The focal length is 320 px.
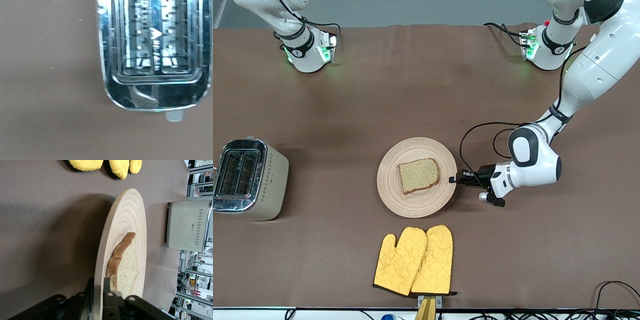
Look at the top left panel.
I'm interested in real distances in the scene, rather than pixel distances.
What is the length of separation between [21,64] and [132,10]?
29.0cm

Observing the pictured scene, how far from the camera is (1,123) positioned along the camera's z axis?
675 millimetres

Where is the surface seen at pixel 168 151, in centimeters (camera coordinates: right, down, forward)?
(12.4, 14.1, 63.5)

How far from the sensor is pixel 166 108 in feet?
1.43

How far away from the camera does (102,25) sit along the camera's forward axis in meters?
0.43

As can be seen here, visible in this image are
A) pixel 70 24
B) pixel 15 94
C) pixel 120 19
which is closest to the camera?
pixel 120 19

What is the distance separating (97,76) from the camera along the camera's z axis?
2.057 ft

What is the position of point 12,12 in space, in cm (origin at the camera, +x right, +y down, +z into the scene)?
(-17.4, -12.8, 62.8)

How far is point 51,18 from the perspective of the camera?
2.028ft

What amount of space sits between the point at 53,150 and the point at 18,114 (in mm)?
98

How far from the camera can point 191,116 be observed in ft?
2.02

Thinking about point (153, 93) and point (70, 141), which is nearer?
point (153, 93)

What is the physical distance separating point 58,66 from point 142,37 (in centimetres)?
24.5

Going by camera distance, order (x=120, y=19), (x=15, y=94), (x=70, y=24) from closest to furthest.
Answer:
(x=120, y=19), (x=70, y=24), (x=15, y=94)

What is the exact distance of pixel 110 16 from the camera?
426 millimetres

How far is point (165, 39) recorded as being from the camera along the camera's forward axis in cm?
43.6

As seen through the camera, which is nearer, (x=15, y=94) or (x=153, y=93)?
(x=153, y=93)

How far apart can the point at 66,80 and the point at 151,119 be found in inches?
7.10

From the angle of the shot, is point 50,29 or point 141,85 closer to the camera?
point 141,85

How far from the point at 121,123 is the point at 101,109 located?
4.9 centimetres

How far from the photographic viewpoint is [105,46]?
1.426 feet

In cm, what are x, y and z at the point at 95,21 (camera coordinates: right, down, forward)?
(-1.9, -11.1, 60.6)

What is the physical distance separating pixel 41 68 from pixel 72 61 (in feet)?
0.20
